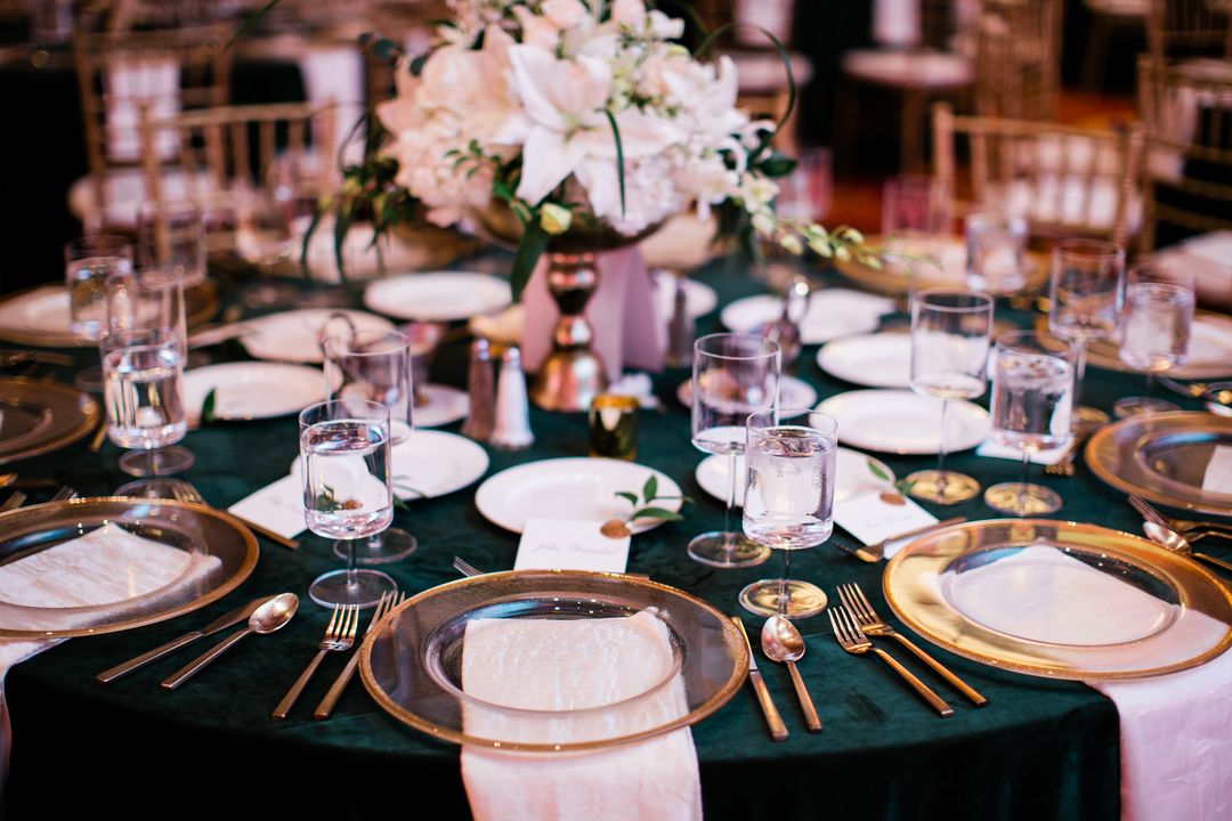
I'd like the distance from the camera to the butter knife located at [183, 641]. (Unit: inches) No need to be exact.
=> 66 inches or so.
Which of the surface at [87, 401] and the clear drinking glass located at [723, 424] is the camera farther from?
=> The surface at [87, 401], I'd say.
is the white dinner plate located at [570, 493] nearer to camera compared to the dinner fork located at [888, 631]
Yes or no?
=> No.
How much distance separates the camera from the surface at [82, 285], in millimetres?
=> That's 2273 millimetres.
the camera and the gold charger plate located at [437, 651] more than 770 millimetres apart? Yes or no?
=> Yes.
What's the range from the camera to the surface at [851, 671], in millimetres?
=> Looks like 1653 millimetres.
